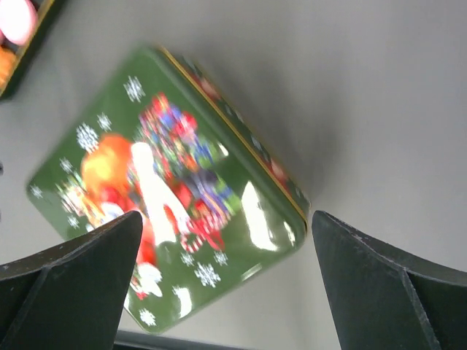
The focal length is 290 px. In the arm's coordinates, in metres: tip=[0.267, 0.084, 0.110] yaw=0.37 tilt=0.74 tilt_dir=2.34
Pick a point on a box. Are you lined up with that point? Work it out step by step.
Box: pixel (161, 149)
Going straight down, the gripper lands at: (245, 199)
Offset right in the picture: about -0.057 m
Offset up in the picture: about 0.030 m
Picture right, in the arm's axes = (cos(yaw), sin(yaw)) = (cos(0.37), sin(0.37)) = (0.932, 0.362)
Picture up, in the arm's axes = (-sin(yaw), cos(yaw)) = (-0.362, 0.932)
Move = offset right * picture right + offset up * picture up = -0.057 * (0.932, 0.362) + 0.030 * (-0.362, 0.932) = (-0.064, 0.007) m
Goal = tip + move = (0.267, 0.084) + (-0.064, 0.007) = (0.203, 0.091) m
Distance to move = sqrt((-0.064)^2 + 0.007^2) = 0.064 m
Lined up (within 0.02 m)? 0.064 >= 0.02, so no
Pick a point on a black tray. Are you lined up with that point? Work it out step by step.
Black tray: pixel (20, 65)
Going straight down, the gripper lands at: (245, 199)
Offset right in the picture: about -0.237 m
Offset up in the picture: about 0.099 m
Picture right, in the arm's axes = (cos(yaw), sin(yaw)) = (cos(0.37), sin(0.37)) = (0.932, 0.362)
Picture up, in the arm's axes = (-sin(yaw), cos(yaw)) = (-0.362, 0.932)
Move = offset right * picture right + offset up * picture up = -0.237 * (0.932, 0.362) + 0.099 * (-0.362, 0.932) = (-0.257, 0.006) m
Goal = tip + move = (0.267, 0.084) + (-0.257, 0.006) = (0.010, 0.090) m
Distance to move = sqrt((-0.257)^2 + 0.006^2) = 0.257 m
Lined up (within 0.02 m)? 0.257 >= 0.02, so no
